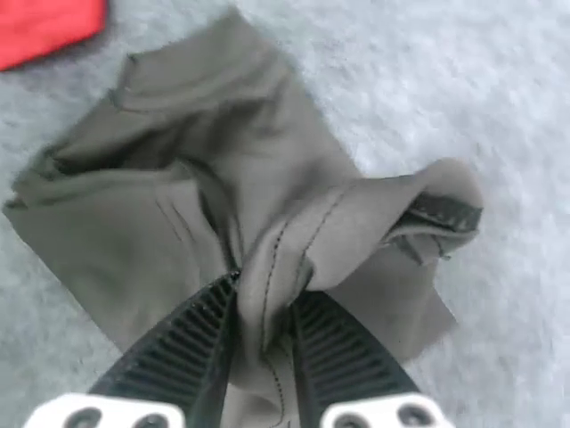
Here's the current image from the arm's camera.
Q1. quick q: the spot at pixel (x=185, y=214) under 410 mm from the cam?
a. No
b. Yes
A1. b

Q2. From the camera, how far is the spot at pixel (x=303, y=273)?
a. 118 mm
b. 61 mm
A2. a

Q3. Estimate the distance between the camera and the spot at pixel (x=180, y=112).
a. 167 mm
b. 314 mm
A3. a

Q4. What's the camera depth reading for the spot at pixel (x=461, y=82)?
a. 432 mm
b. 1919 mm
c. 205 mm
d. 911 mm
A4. c

